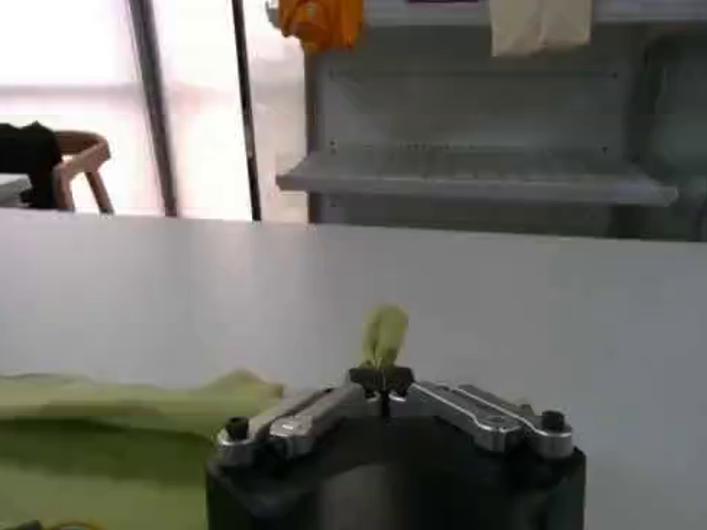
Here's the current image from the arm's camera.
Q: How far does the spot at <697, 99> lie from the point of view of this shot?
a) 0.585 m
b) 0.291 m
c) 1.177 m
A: c
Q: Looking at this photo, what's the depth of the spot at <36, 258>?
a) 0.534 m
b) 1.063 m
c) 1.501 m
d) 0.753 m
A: a
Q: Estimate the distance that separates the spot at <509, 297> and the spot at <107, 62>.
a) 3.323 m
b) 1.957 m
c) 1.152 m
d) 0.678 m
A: b
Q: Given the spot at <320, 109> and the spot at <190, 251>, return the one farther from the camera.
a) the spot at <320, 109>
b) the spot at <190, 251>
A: a
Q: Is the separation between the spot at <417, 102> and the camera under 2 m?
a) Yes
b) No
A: a
